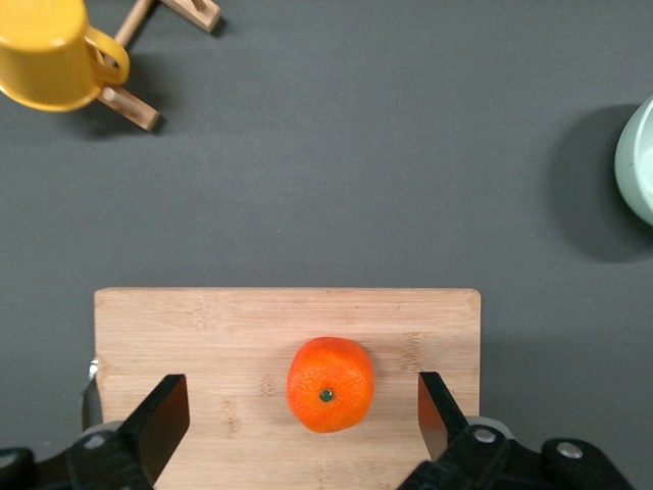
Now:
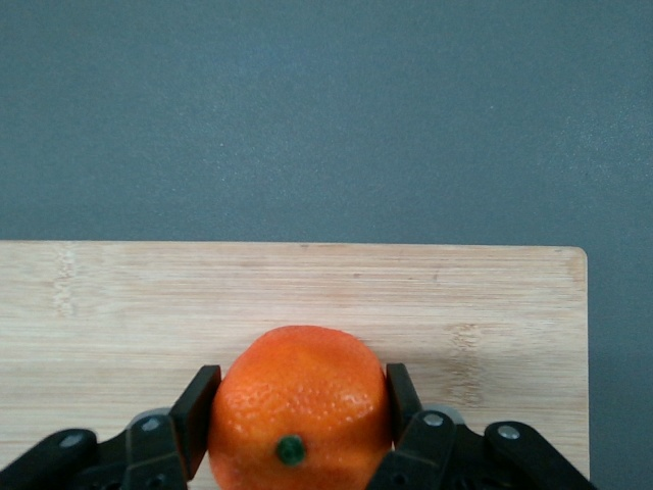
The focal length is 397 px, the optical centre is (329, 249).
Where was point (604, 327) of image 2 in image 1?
[493, 331]
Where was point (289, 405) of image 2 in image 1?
[325, 377]
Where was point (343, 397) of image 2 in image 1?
[349, 373]
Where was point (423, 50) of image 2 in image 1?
[394, 175]
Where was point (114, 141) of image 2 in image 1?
[218, 230]
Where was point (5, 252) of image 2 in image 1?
[165, 296]
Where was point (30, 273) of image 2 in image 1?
[179, 307]
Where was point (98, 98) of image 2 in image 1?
[207, 205]
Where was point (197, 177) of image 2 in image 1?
[266, 250]
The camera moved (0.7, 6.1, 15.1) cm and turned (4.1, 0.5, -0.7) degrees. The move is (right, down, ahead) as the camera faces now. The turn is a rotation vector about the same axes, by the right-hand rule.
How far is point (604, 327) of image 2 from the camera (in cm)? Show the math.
Match in image 1: (493, 331)
Lens distortion: small
Without the rotation = (493, 331) rotated by (-4.1, -0.5, 0.7) degrees = (491, 363)
Disparity in x = 491 - 604 = -113 px
Pixels from centre = 491 - 329 = 162 px
Depth = (focal length * move right - pixels from centre * move ahead) / disparity = (397 * 0.7 - 162 * 15.1) / (-113) = (277.9 - 2446.2) / (-113) = -2168.3 / (-113) = 19.2 cm
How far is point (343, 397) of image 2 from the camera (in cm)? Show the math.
Match in image 1: (349, 373)
Lens distortion: small
Without the rotation = (349, 373) rotated by (-4.1, -0.5, 0.7) degrees = (344, 405)
Disparity in y = 405 - 397 = 8 px, too small to triangulate
Depth by eye ~ 12.3 cm
